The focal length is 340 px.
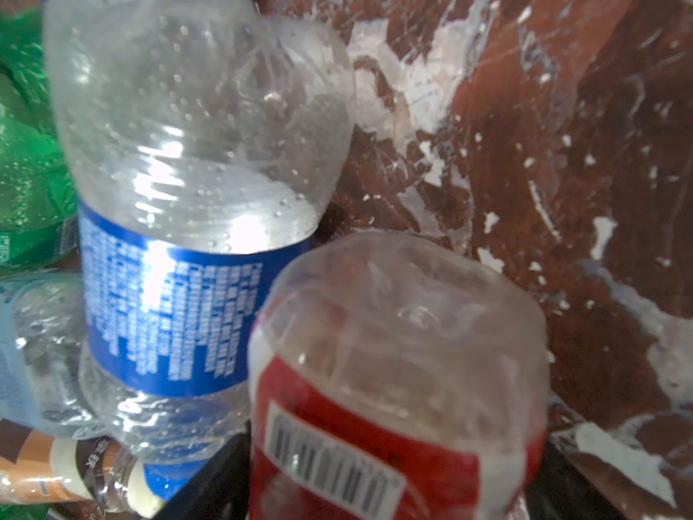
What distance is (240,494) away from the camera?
87 millimetres

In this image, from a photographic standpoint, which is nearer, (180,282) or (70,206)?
(180,282)

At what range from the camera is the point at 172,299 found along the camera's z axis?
79 mm

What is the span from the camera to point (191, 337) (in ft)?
0.276

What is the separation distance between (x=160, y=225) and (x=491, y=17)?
90 millimetres

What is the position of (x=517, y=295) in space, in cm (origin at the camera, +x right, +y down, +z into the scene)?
(4.7, 0.9, 8.7)

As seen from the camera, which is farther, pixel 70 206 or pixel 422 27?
pixel 70 206

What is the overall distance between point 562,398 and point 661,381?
0.024 metres

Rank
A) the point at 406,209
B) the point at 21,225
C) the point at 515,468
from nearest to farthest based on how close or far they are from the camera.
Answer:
the point at 515,468 < the point at 406,209 < the point at 21,225

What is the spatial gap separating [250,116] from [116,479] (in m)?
0.173

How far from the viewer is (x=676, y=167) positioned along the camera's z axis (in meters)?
0.068

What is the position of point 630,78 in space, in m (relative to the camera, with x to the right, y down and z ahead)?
(0.065, -0.039, 0.070)

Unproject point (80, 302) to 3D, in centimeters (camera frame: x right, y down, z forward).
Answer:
(-8.9, 1.3, 12.5)

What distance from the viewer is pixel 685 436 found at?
76 millimetres

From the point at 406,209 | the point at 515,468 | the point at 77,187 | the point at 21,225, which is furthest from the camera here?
the point at 21,225

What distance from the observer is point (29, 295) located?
127 mm

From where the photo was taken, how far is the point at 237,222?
74mm

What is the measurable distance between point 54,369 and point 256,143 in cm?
10.9

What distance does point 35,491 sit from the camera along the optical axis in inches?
6.95

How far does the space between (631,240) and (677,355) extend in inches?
1.15

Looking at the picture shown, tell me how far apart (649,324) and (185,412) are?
122 millimetres

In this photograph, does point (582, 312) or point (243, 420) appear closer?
point (582, 312)

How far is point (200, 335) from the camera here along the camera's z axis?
0.085 metres
